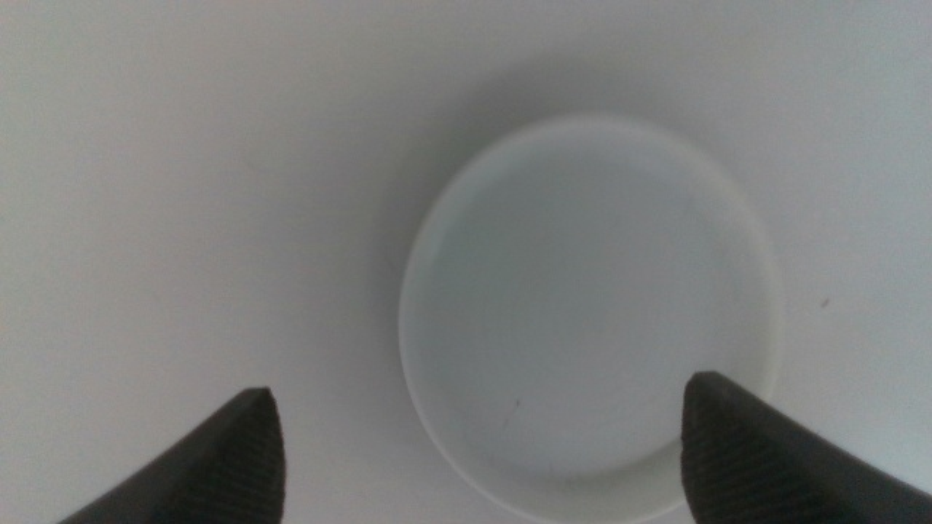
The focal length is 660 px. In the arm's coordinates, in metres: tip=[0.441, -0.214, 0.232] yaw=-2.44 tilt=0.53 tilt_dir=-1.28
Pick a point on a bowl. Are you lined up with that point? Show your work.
Bowl: pixel (591, 315)
Spot straight below the gripper: (383, 379)
Gap right in the image ~ 0.104 m
Gap up in the image ~ 0.029 m
Image right, in the arm's axes = (cos(yaw), sin(yaw)) = (cos(-2.44), sin(-2.44)) = (-0.764, -0.645)
Image up, in the arm's axes = (-sin(yaw), cos(yaw)) = (0.645, -0.764)
Move = gap right * image right + gap up * image up = 0.104 * (-0.764, -0.645) + 0.029 * (0.645, -0.764) = (-0.061, -0.089) m
Target = tip + move = (0.441, -0.214) + (-0.061, -0.089) = (0.380, -0.303) m
Length of the move = sqrt((-0.061)**2 + (-0.089)**2) = 0.108 m
Lined up (within 0.02 m)? 0.108 >= 0.02, so no
